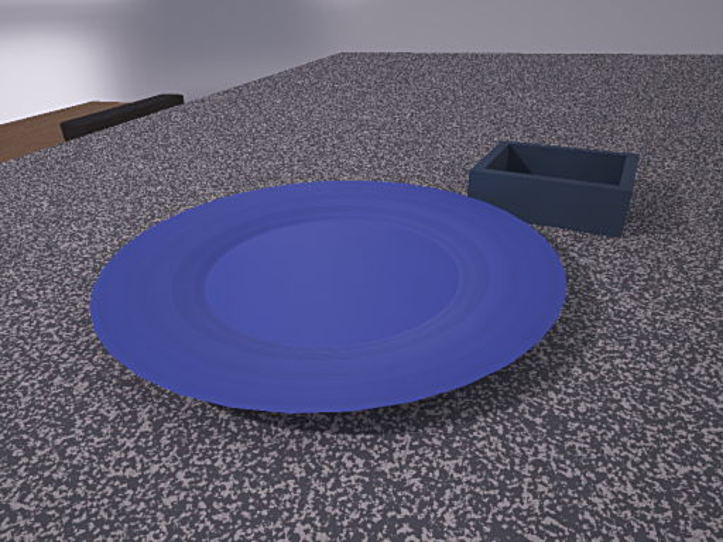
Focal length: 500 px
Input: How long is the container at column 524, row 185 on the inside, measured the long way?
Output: about 0.09 m
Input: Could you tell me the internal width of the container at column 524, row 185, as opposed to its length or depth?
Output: about 0.08 m
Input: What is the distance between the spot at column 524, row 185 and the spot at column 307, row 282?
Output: about 0.17 m
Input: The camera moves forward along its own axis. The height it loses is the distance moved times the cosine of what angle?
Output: about 61°
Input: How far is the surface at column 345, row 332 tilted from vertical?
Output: about 90°
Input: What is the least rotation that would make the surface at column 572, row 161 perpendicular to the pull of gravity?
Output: about 90°
